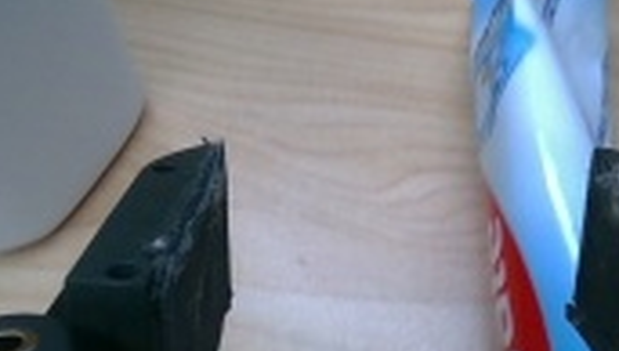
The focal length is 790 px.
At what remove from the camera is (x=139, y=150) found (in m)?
0.226

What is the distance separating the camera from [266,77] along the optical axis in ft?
0.777

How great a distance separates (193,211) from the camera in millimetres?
88

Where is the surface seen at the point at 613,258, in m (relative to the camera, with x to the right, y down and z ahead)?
(0.035, 0.010, 0.090)

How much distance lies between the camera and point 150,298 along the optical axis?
0.073 metres

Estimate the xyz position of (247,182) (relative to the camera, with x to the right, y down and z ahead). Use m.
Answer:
(-0.016, 0.002, 0.214)

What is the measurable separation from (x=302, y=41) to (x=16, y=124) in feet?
0.304

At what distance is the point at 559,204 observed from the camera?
0.152 metres

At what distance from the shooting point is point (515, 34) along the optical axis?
0.574ft

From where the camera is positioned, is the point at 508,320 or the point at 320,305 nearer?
the point at 508,320

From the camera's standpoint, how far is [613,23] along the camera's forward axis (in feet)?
0.755

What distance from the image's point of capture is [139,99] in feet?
0.747

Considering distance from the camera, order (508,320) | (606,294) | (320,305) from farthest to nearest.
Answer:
(320,305), (508,320), (606,294)

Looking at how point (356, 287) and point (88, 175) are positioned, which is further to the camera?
point (88, 175)

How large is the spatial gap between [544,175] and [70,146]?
11.9 centimetres

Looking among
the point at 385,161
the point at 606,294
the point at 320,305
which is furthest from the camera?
the point at 385,161

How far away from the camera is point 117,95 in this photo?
0.708 ft

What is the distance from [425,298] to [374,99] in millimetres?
65

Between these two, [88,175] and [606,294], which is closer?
[606,294]

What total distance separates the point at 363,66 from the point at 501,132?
72 mm

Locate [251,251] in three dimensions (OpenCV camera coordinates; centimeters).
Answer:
(-1.4, 1.9, 20.1)
